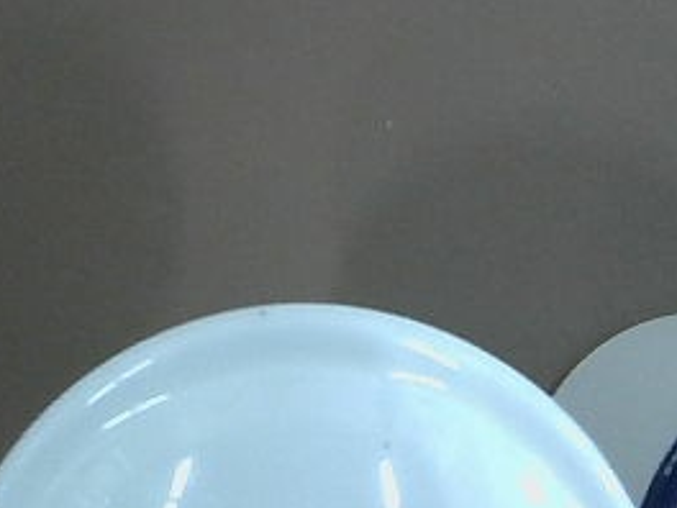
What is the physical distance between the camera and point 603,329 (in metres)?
0.340

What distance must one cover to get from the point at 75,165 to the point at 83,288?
3.4 cm

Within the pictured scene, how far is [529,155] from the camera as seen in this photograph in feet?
1.098

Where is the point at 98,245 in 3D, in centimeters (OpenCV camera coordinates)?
(-6.5, -0.2, 32.1)

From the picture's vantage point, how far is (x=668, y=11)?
337 millimetres

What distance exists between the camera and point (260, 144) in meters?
0.326

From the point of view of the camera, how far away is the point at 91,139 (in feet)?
1.049

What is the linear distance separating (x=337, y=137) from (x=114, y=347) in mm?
84

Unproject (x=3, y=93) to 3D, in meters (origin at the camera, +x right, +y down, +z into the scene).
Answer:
(-0.091, -0.043, 0.316)

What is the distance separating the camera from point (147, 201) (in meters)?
0.322

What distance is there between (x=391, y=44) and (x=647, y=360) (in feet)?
0.349

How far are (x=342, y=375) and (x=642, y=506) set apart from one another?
0.089 metres

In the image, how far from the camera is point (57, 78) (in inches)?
12.52

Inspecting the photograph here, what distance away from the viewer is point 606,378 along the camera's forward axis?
324 millimetres

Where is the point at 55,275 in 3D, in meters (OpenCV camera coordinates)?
(-0.077, 0.006, 0.320)

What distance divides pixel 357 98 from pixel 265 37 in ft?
0.101

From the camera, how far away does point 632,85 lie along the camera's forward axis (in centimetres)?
33.7

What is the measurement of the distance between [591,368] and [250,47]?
0.127 meters
